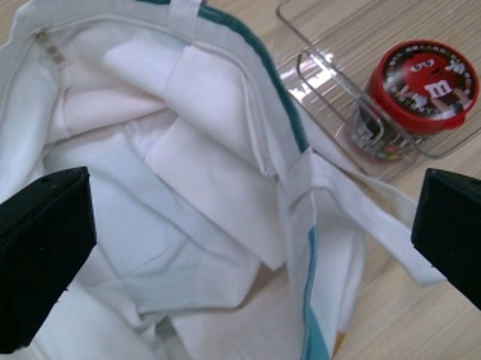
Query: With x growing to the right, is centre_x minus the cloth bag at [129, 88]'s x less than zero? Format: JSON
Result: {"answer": "no"}
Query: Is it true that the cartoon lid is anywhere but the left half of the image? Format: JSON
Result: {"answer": "yes"}
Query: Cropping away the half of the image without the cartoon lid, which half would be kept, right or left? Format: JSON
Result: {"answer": "right"}
